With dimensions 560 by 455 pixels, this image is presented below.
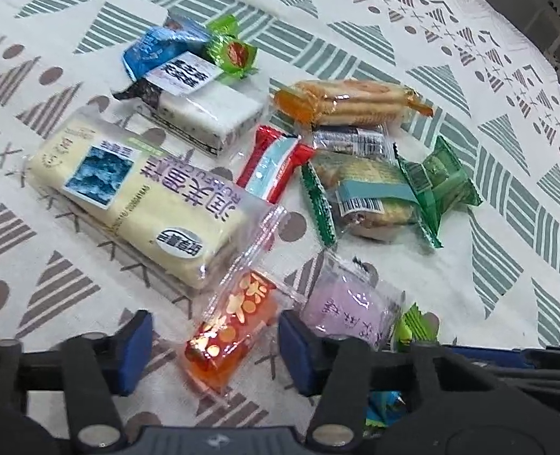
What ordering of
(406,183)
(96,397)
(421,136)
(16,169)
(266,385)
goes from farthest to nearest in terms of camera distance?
(421,136)
(406,183)
(16,169)
(266,385)
(96,397)

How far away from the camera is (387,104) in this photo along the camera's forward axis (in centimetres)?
25.4

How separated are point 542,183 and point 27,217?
42.5 centimetres

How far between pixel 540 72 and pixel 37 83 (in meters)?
0.657

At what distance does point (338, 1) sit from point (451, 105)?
169 millimetres

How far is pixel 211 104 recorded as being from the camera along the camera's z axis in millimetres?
218

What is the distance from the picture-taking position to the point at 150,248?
6.26 inches

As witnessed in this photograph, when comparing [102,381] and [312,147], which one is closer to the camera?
[102,381]

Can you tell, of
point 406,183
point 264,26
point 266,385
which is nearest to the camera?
point 266,385

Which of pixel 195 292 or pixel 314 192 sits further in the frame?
pixel 314 192

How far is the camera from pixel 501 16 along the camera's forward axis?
55.0 centimetres

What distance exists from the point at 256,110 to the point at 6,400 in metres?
0.209

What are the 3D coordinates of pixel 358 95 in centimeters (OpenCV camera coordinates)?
(5.2, -8.4, 24.4)

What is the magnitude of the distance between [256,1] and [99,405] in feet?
1.189

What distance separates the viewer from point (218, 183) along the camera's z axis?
6.77 inches

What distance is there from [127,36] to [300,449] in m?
0.305

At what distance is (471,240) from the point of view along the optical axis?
0.252m

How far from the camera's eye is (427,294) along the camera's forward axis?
21.3 cm

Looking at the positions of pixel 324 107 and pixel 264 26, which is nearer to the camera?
pixel 324 107

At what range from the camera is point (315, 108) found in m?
0.235

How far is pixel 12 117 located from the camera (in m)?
0.202

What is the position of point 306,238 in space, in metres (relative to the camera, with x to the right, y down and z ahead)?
(0.014, 0.006, 0.206)

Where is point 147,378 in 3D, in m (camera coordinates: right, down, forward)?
(-0.053, 0.063, 0.151)
